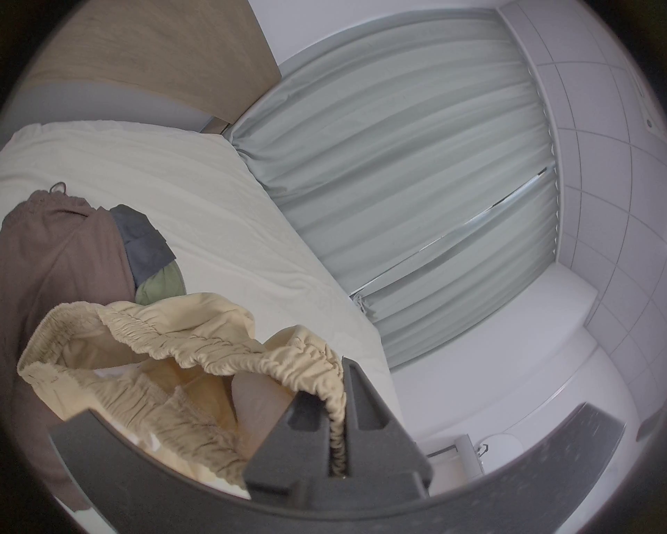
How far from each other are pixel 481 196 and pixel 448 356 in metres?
1.722

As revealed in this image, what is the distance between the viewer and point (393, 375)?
1.943 meters

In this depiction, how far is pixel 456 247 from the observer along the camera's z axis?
1264 millimetres

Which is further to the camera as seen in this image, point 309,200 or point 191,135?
point 309,200

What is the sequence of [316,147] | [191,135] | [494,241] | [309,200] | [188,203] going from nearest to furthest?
[188,203], [191,135], [316,147], [309,200], [494,241]

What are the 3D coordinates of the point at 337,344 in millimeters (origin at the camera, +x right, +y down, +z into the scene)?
(20, 349, 775)

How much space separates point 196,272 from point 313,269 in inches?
28.51

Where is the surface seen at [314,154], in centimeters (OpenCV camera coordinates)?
(-11.1, -65.3, 94.2)

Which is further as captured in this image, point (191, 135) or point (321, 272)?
point (321, 272)

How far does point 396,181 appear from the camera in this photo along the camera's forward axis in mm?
1032

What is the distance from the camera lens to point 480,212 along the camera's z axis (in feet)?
3.713

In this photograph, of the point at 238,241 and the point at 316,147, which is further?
the point at 316,147

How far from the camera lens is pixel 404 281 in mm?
1401

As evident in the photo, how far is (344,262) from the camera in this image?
1.316 metres

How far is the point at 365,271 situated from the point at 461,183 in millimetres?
963

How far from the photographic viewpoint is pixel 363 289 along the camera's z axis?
4.761ft

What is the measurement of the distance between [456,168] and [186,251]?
1.467 meters

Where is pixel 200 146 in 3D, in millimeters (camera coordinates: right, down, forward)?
(-548, -498, 546)

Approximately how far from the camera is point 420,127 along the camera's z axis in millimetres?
858

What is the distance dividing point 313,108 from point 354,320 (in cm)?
134.3

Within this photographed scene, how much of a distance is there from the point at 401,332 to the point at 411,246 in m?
0.929

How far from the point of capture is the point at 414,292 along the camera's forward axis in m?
1.433

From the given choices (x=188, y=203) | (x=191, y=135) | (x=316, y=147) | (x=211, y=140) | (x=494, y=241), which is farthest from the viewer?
(x=494, y=241)
